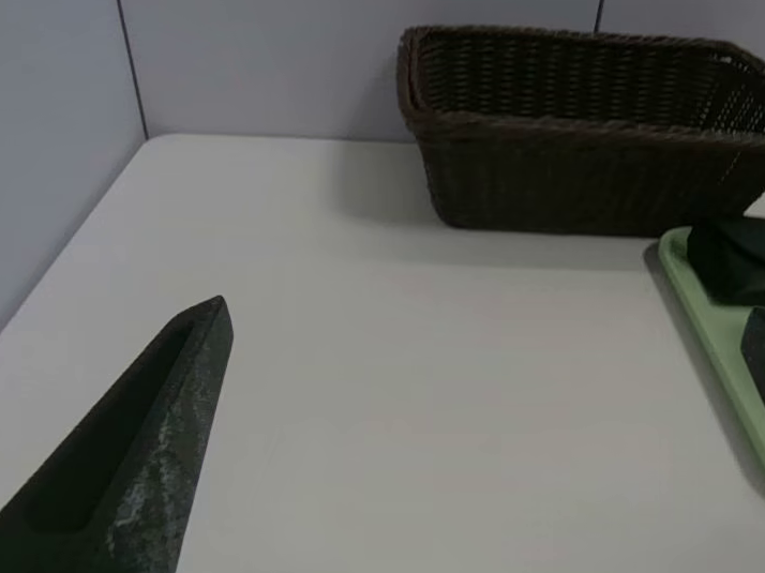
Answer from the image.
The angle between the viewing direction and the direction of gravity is 55 degrees.
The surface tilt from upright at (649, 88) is 6 degrees.
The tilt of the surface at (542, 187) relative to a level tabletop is 68 degrees.
